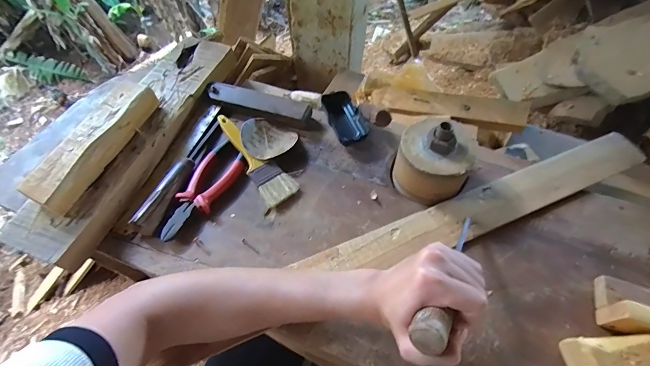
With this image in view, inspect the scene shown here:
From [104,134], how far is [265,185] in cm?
23.5

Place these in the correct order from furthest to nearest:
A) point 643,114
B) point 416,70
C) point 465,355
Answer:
point 643,114
point 416,70
point 465,355

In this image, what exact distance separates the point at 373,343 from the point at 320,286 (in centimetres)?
10.9

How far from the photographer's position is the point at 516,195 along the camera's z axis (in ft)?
1.532

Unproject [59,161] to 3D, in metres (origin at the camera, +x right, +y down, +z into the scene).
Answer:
(-0.350, -0.029, 0.432)

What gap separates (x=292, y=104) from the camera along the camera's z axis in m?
0.550

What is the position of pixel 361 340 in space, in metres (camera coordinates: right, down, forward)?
(0.043, 0.181, 0.378)

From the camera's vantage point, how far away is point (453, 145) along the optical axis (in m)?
0.432

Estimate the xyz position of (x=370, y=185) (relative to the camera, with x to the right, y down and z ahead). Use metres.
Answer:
(0.068, 0.003, 0.490)

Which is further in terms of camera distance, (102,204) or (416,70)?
(416,70)

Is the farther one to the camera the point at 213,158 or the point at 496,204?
the point at 213,158

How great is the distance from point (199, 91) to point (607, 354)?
2.109 feet

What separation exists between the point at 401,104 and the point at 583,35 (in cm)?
126.6

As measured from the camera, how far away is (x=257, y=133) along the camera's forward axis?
20.76 inches

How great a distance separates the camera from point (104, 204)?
1.450 feet

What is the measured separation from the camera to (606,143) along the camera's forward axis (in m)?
0.512

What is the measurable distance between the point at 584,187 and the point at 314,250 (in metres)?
0.402

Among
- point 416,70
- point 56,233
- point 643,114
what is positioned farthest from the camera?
point 643,114

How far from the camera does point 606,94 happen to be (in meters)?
1.274

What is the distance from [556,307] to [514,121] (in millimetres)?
340

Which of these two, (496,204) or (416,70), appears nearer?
(496,204)

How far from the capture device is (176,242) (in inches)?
17.46

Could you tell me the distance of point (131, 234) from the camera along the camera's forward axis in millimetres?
456
